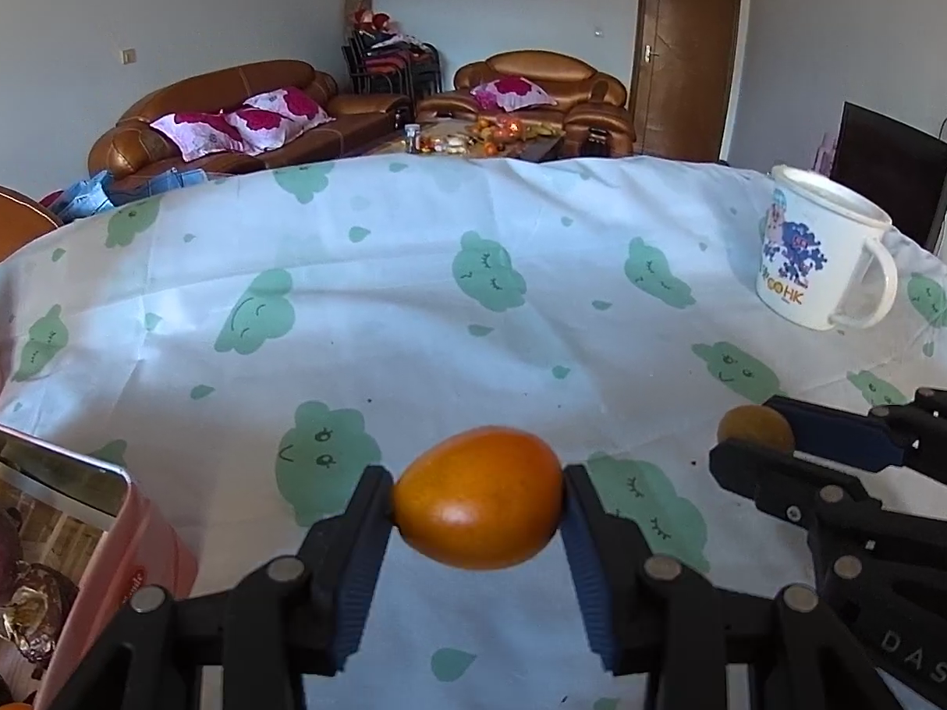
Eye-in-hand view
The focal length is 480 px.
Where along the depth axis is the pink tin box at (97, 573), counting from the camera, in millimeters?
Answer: 90 mm.
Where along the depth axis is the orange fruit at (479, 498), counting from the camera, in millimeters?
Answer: 96 mm.
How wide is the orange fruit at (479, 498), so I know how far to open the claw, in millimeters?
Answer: 38 mm.
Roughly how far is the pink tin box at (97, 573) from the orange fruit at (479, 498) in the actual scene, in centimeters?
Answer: 10.9 cm.
